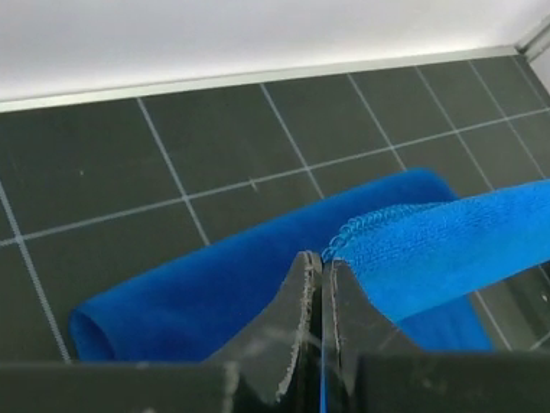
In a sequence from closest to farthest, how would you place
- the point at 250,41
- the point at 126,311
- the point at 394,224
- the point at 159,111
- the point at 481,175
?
1. the point at 394,224
2. the point at 126,311
3. the point at 159,111
4. the point at 250,41
5. the point at 481,175

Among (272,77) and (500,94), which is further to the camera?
(500,94)

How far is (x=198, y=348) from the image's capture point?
1.102 feet

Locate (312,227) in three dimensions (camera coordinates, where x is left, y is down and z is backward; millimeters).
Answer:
(-28, 15, -413)

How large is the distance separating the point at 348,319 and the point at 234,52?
1.257 ft

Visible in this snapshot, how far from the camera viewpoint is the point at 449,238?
184 millimetres

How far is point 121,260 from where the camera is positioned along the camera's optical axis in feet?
1.14

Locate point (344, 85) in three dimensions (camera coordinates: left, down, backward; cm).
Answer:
(-6.5, -11.3, -52.6)

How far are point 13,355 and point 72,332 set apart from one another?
29 mm

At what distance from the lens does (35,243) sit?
1.087 ft

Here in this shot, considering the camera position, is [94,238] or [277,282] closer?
[94,238]

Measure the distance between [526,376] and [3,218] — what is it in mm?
341

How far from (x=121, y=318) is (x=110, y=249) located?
46 mm

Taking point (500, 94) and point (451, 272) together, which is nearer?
point (451, 272)

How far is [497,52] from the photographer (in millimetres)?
708

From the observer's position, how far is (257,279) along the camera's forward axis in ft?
1.23

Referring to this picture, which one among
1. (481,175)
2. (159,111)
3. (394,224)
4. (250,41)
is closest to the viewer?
(394,224)

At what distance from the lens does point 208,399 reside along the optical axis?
3.6cm

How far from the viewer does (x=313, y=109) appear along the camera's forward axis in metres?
0.49

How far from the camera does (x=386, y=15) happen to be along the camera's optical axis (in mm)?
514

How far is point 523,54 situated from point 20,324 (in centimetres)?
73.3

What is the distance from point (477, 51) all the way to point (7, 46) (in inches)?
21.31

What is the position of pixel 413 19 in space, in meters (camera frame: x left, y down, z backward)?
(-0.138, -0.186, -0.550)
